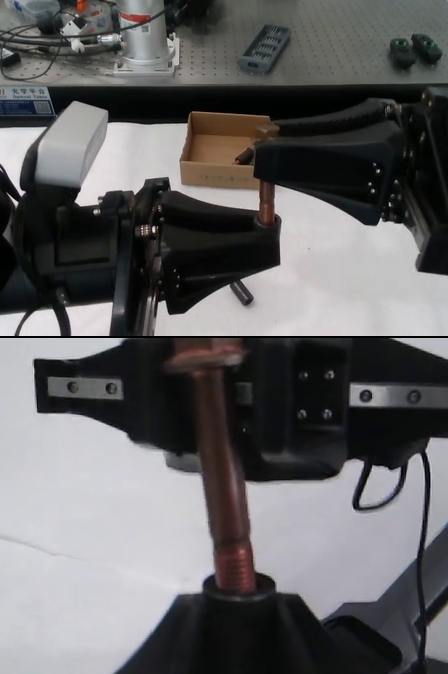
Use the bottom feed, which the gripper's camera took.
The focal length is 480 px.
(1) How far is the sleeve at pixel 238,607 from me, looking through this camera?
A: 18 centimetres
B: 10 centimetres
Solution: B
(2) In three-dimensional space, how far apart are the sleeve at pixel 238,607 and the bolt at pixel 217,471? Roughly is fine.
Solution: 3 centimetres
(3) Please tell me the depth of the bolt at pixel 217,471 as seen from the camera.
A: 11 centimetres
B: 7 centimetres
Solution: A
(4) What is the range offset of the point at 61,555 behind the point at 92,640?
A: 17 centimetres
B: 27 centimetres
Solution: A
